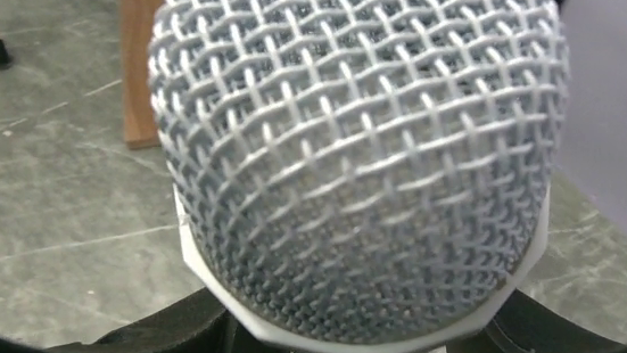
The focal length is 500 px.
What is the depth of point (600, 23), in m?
0.447
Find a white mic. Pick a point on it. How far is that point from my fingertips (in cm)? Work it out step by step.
Where the fingertips would meet: pixel (369, 248), depth: about 14.9 cm
White mic: pixel (357, 48), depth: about 5.8 cm
Forward = object depth - fingertip depth = 5.8 - 14.9 = -9.1 cm
Right of the fingertips: about 0.2 cm
Down from the fingertips: about -3.5 cm
Straight-line distance = sqrt(forward^2 + right^2 + down^2) = sqrt((-9.1)^2 + 0.2^2 + (-3.5)^2) = 9.8 cm
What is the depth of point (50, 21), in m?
0.573
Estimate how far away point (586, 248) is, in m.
0.515
